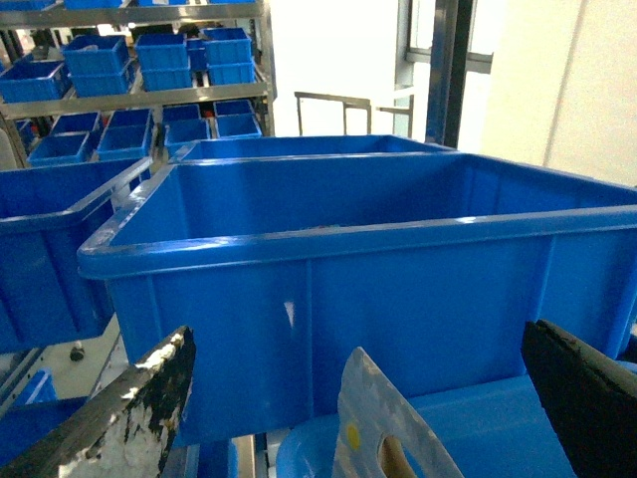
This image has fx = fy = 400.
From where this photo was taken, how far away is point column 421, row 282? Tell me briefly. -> Its depth is about 30 centimeters.
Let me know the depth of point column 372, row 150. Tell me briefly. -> Maybe 91 centimeters.
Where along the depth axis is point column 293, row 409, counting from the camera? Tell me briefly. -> Estimated at 32 centimeters.
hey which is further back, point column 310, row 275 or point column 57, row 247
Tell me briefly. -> The farther one is point column 57, row 247.
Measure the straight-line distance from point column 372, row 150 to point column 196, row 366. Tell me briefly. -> Best guess: 73 centimeters.
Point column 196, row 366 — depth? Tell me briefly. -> It's about 28 centimeters away.
